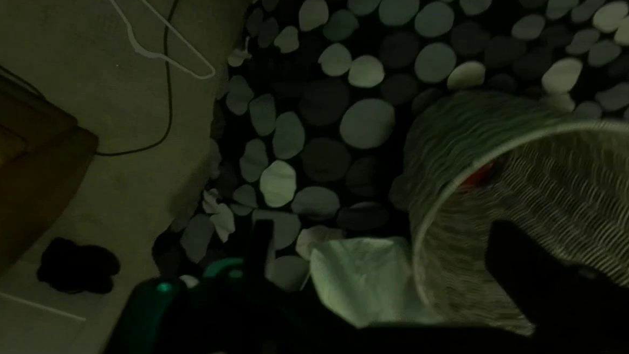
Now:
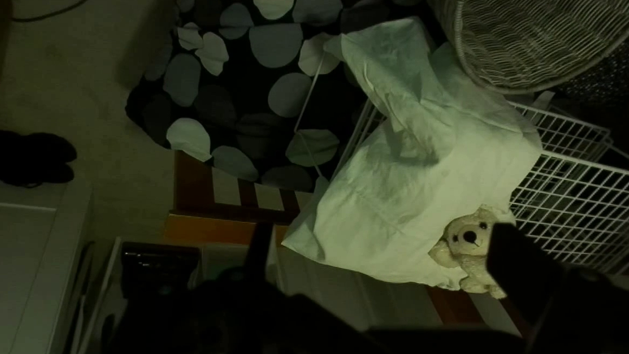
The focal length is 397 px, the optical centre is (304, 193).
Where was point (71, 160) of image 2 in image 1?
[114, 273]
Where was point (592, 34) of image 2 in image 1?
hidden
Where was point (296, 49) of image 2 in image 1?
[293, 236]
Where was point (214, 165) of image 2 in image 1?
hidden
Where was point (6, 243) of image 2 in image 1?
[28, 347]
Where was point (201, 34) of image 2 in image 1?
[218, 203]
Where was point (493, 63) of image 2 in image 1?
[483, 302]
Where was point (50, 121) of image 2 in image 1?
[105, 236]
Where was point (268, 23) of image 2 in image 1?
[270, 209]
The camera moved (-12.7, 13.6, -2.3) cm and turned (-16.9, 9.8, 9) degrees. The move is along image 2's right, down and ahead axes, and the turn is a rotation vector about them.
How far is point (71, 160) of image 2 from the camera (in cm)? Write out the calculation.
Same point in image 1: (114, 273)
Lens distortion: small
Without the rotation = (114, 273) rotated by (16.9, -9.8, -9) degrees = (36, 193)
Parallax in x = 36 - 71 = -35 px
Pixels from centre = 36 - 304 = -268 px
Depth = (focal length · move right - pixels from centre · move ahead) / parallax = (397 · (-12.7) - (-268) · (-2.3)) / (-35) = (-5041.9 - 616.4) / (-35) = -5658.3 / (-35) = 161.7 cm
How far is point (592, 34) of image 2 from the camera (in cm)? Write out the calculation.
Same point in image 1: hidden, so can't triangulate
Depth by eye ≈ 53.5 cm
